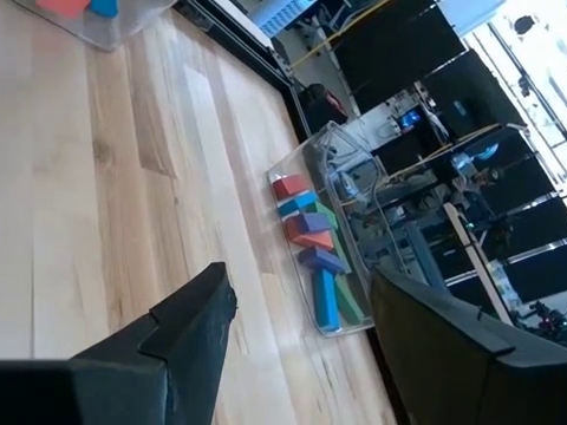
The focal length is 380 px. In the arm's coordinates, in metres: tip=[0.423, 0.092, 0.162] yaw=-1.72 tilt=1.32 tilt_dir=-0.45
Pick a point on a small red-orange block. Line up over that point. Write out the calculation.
Small red-orange block: at (289, 187)
Going straight down, the gripper lands at: (30, 414)
Gap right in the picture ≈ 0.186 m
Gap up in the picture ≈ 0.328 m
Picture right, in the arm's axes = (cos(yaw), sin(yaw)) = (cos(-1.72), sin(-1.72)) = (-0.149, -0.989)
Picture up, in the arm's axes = (-sin(yaw), cos(yaw)) = (0.989, -0.149)
Move = gap right * picture right + gap up * picture up = 0.186 * (-0.149, -0.989) + 0.328 * (0.989, -0.149) = (0.297, -0.233) m
Target = tip + move = (0.423, 0.092) + (0.297, -0.233) = (0.720, -0.141) m
Distance to move = sqrt(0.297^2 + (-0.233)^2) = 0.377 m
Lined up already (within 0.02 m)? 0.377 >= 0.02, so no
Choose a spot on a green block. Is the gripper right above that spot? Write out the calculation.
Green block: at (350, 311)
Going straight down, the gripper lands at: (30, 414)
Gap right in the picture ≈ 0.327 m
Gap up in the picture ≈ 0.215 m
Picture right, in the arm's axes = (cos(yaw), sin(yaw)) = (cos(-1.72), sin(-1.72)) = (-0.149, -0.989)
Picture up, in the arm's axes = (-sin(yaw), cos(yaw)) = (0.989, -0.149)
Move = gap right * picture right + gap up * picture up = 0.327 * (-0.149, -0.989) + 0.215 * (0.989, -0.149) = (0.164, -0.355) m
Target = tip + move = (0.423, 0.092) + (0.164, -0.355) = (0.587, -0.263) m
Distance to move = sqrt(0.164^2 + (-0.355)^2) = 0.391 m
Lined up (within 0.02 m)? 0.391 >= 0.02, so no
